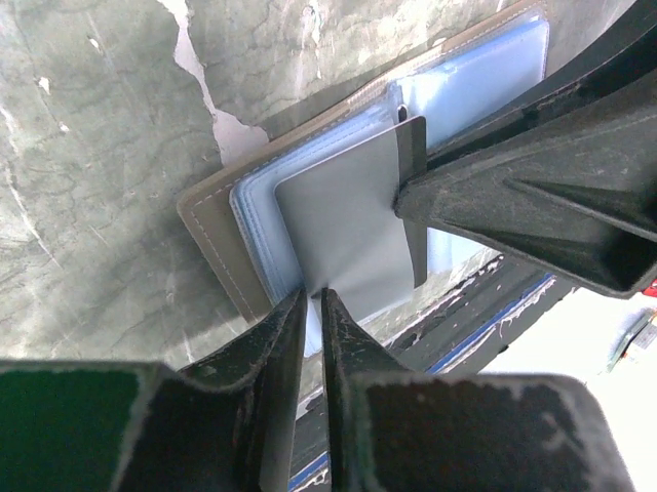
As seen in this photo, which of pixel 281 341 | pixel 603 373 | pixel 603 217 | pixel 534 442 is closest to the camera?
pixel 534 442

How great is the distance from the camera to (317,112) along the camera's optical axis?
124 mm

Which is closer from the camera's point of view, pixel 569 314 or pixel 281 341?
pixel 281 341

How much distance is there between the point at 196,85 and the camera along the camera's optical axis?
0.10 meters

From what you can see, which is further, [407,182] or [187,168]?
[407,182]

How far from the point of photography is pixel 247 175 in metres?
0.11

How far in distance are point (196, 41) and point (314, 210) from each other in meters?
0.06

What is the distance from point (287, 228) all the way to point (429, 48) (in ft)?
0.26

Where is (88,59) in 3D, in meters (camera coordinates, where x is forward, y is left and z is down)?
(0.085, 0.051, -0.041)

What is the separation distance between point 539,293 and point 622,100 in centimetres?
22.7

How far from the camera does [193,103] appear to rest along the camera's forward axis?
0.10m

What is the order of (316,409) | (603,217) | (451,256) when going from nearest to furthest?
(603,217) < (451,256) < (316,409)

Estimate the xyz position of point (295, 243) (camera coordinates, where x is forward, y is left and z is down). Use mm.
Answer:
(128, 10, -2)

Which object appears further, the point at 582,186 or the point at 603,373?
the point at 603,373

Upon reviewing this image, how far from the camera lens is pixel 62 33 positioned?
0.08 metres

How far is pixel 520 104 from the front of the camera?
0.13 meters

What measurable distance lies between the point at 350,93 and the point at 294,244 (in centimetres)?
5.1

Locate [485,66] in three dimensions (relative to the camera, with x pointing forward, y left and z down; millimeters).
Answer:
(143, -56, -66)

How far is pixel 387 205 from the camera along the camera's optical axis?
13.9cm

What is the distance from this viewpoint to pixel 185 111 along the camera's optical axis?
101mm

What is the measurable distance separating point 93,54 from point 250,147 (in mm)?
44

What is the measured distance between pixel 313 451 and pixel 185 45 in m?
0.21

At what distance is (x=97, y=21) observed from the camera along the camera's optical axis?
8.3 cm
